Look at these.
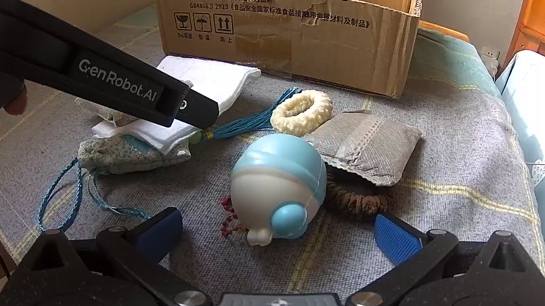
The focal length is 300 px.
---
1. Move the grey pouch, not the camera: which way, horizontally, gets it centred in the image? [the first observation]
left
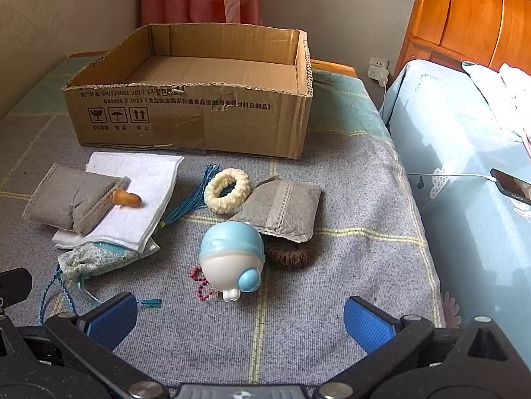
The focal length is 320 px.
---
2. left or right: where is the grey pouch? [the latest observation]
left
